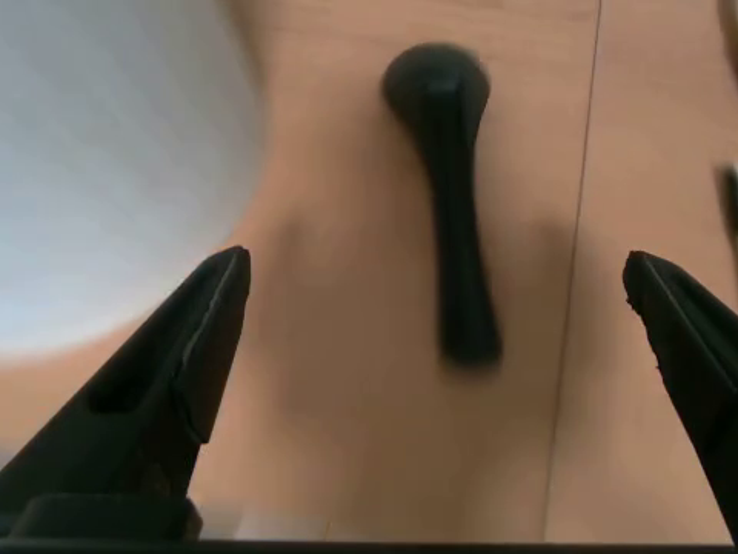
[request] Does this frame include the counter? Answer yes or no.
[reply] Yes.
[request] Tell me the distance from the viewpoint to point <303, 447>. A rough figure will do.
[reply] ~18 cm.
